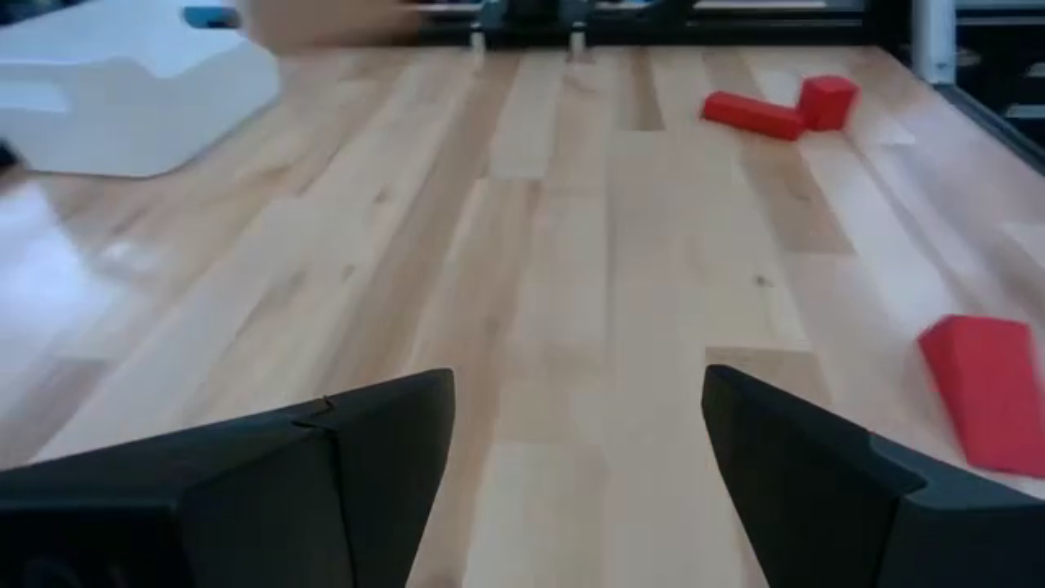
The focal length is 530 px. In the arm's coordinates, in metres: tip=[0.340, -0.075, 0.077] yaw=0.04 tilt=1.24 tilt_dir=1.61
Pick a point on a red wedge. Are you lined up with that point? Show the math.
Red wedge: at (985, 389)
Where the gripper would land if lowered straight down: (562, 578)
Gap right in the image: about 0.162 m
Gap up in the image: about 0.059 m
Image right, in the arm's axes = (cos(yaw), sin(yaw)) = (cos(0.04), sin(0.04)) = (0.999, 0.040)
Image up, in the arm's axes = (-sin(yaw), cos(yaw)) = (-0.040, 0.999)
Move = gap right * image right + gap up * image up = 0.162 * (0.999, 0.040) + 0.059 * (-0.040, 0.999) = (0.159, 0.065) m
Target = tip + move = (0.340, -0.075) + (0.159, 0.065) = (0.499, -0.010) m
Length of the move = sqrt(0.159^2 + 0.065^2) = 0.172 m
Lined up (within 0.02 m)? 0.172 >= 0.02, so no
